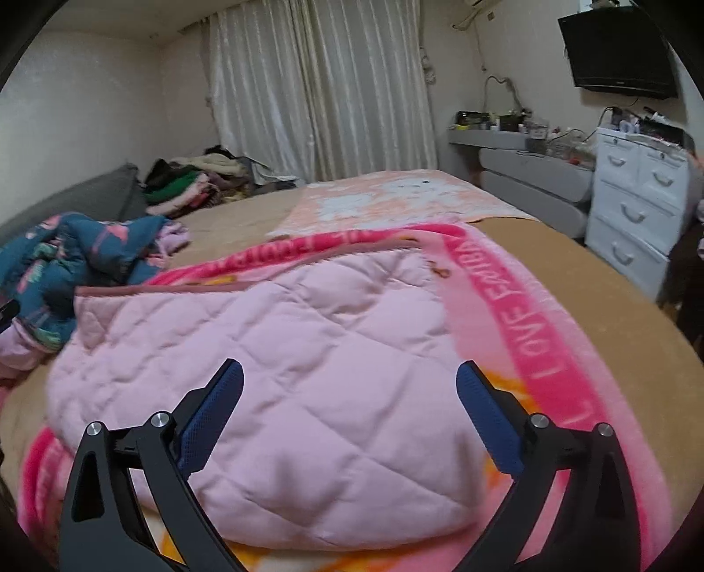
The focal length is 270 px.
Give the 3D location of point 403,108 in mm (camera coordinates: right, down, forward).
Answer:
(521, -1768, 2177)

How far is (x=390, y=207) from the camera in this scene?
84.0 centimetres

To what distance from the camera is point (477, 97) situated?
2092 mm

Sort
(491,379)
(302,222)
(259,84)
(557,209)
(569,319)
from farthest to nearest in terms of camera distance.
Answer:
(259,84)
(557,209)
(302,222)
(569,319)
(491,379)

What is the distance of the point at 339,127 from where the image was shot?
225.9cm

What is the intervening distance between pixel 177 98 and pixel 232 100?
785 millimetres

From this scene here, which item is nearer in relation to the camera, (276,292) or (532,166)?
(276,292)

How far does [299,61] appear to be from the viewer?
6.098 ft

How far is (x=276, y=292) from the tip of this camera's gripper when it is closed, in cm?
15.3

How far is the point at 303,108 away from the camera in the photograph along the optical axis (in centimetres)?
211.7

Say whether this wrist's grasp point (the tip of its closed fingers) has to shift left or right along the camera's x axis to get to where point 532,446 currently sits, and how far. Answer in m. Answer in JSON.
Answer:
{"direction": "right", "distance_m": 0.051}

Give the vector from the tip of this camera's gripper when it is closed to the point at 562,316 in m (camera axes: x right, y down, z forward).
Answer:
(0.295, 0.001, 0.160)

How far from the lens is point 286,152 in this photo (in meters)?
2.42

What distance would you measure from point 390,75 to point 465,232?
243.2cm

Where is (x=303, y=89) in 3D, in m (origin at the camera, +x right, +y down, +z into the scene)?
(-0.435, -1.881, 2.016)

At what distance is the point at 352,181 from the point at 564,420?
56.81 inches

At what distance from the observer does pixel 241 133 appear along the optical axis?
223.3 cm

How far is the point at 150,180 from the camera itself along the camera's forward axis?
1.66m

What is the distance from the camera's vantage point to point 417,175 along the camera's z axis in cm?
131.2

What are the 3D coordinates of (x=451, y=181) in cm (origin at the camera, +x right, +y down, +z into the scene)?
(46.8, -49.7, 111.9)

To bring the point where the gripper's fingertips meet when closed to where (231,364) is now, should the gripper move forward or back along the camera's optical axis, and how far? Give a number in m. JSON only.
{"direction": "back", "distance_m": 0.027}

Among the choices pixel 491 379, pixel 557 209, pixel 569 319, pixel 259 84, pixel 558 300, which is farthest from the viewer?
pixel 259 84

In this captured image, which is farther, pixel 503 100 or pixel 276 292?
pixel 503 100

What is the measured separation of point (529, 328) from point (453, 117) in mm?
2798

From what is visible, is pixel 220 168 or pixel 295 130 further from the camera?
pixel 295 130

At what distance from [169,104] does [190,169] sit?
4.277 ft

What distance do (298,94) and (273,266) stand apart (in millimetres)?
2332
